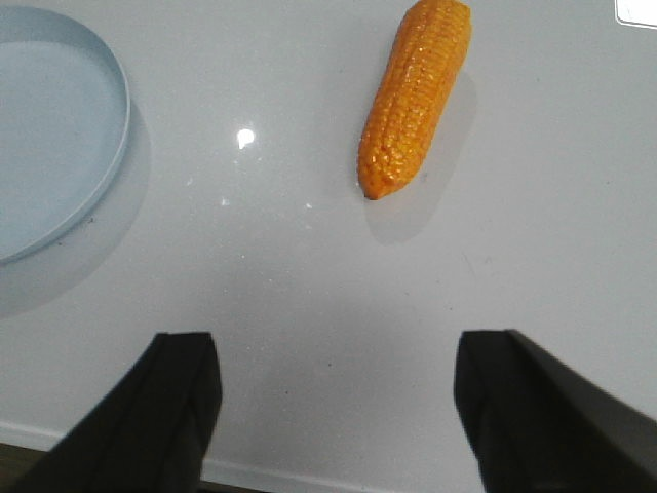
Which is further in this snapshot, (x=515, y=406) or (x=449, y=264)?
(x=449, y=264)

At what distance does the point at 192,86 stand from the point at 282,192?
99mm

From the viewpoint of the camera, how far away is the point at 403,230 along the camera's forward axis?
29.6cm

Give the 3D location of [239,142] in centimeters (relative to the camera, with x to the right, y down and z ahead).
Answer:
(-5.4, -5.8, 31.9)

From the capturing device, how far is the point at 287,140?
31.9 centimetres

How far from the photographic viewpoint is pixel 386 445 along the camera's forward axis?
0.25 meters

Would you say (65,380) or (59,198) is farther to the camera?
(59,198)

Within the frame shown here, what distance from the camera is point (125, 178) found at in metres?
0.31

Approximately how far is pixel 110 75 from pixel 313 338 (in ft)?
0.72

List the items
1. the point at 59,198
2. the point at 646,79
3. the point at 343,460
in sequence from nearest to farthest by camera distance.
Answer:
the point at 343,460 < the point at 59,198 < the point at 646,79

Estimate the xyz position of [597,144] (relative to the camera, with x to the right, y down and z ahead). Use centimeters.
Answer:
(16.9, -5.6, 31.5)

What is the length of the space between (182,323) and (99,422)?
0.20m

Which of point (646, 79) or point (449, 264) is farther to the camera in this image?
point (646, 79)

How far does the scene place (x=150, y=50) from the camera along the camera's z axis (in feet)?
1.14

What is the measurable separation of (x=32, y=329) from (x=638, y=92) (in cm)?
39.1

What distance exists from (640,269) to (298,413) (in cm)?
20.5

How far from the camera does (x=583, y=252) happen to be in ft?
0.95

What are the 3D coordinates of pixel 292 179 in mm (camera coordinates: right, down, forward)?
(-20, -34, 309)

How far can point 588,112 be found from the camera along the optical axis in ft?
1.06

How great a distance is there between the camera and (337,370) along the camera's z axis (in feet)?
0.88

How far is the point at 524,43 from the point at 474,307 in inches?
7.45

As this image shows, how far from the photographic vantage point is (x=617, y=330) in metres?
0.27

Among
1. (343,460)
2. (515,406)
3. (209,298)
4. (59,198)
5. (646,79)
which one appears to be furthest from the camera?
(646,79)
